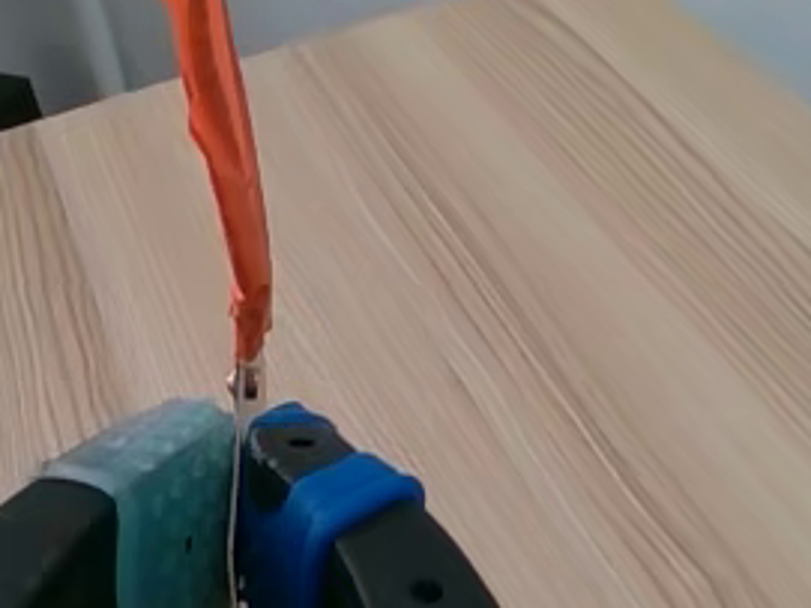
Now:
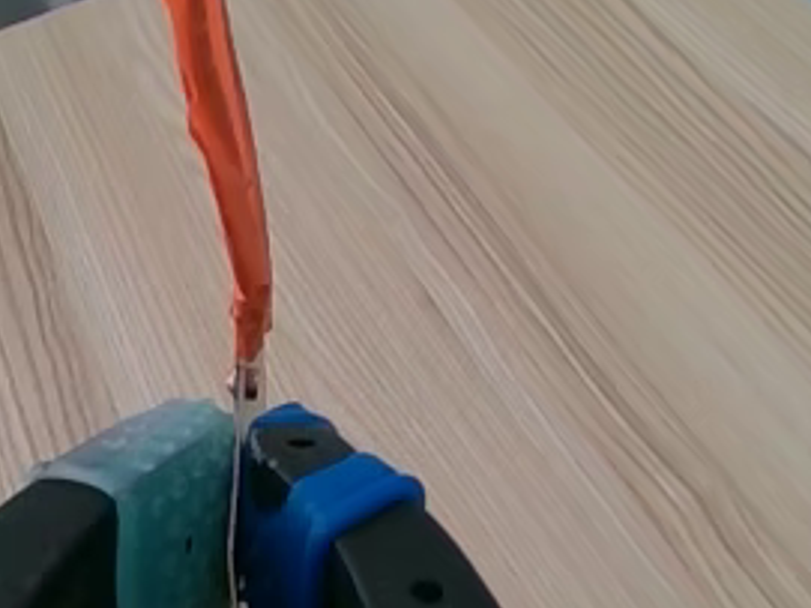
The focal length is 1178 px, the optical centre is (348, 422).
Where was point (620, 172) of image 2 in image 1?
[646, 273]
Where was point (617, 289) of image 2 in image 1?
[640, 382]
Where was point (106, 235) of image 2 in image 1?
[155, 308]
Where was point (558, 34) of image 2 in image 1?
[591, 142]
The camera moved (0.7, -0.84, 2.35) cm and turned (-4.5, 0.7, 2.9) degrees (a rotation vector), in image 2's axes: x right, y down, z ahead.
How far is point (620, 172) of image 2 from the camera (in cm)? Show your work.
Match in image 1: (646, 273)
Lens distortion: small
Corrected for the turn = (646, 273) rotated by (4.5, -0.7, -2.9) degrees = (624, 164)
Shift in y = 164 - 172 = -8 px, too small to triangulate
Estimated depth ≈ 53.3 cm
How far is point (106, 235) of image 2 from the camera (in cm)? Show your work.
Match in image 1: (155, 308)
Lens distortion: small
Corrected for the turn = (155, 308) rotated by (4.5, -0.7, -2.9) degrees = (130, 224)
Shift in x = 130 - 106 = 24 px
Pixels from centre = 130 - 348 = -218 px
Depth = (focal length * move right - pixels from centre * move ahead) / shift = (1178 * 0.7 - (-218) * 2.35) / 24 = (824.6 - (-512.3)) / 24 = 1336.9 / 24 = 55.7 cm
